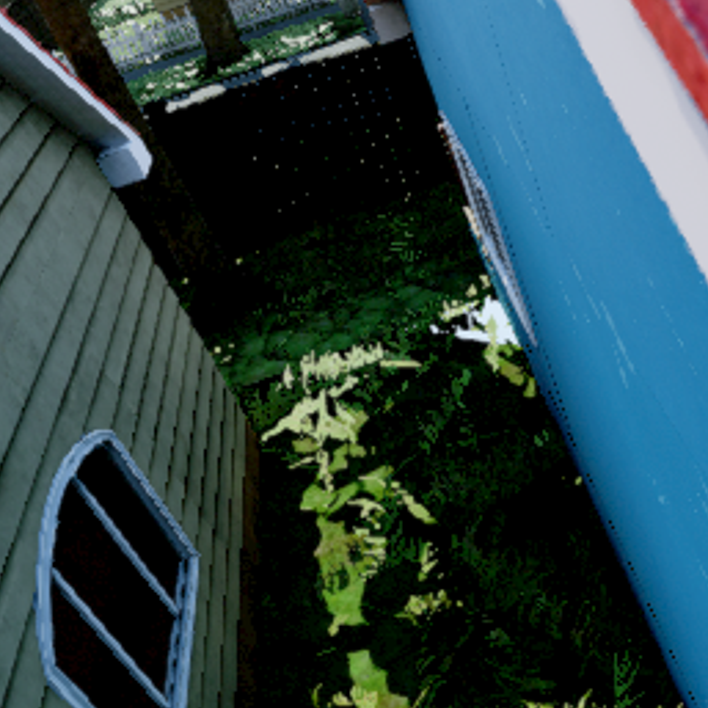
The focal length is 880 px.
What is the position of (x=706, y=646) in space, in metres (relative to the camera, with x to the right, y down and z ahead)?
(1.47, 1.21, 3.52)

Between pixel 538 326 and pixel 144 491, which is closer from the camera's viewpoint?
pixel 538 326

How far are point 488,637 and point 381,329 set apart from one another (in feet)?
16.0

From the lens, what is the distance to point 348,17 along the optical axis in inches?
991

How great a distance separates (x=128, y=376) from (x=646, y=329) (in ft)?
17.7

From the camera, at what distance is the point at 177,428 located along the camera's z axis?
7.75 metres

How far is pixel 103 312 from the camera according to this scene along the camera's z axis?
23.4 feet

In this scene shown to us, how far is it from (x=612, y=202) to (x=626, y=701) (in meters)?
4.59

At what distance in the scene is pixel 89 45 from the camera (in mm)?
10669

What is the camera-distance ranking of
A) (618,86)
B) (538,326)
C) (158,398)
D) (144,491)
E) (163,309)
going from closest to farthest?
(618,86) < (538,326) < (144,491) < (158,398) < (163,309)

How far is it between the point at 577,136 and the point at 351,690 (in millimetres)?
5636

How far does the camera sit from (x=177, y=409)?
310 inches

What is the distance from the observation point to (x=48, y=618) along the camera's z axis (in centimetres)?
498

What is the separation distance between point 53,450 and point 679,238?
4.69 m

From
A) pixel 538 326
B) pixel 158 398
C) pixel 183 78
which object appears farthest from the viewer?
pixel 183 78

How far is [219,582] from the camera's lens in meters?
7.38

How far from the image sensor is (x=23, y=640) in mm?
4765

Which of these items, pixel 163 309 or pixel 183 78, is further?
pixel 183 78

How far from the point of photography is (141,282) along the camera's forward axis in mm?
8165

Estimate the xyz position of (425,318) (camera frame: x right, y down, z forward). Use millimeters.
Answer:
(935, -455, 10644)

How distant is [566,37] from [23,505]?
4099mm

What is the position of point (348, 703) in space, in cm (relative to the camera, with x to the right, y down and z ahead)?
(4, 257, 689)

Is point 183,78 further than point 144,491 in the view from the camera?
Yes
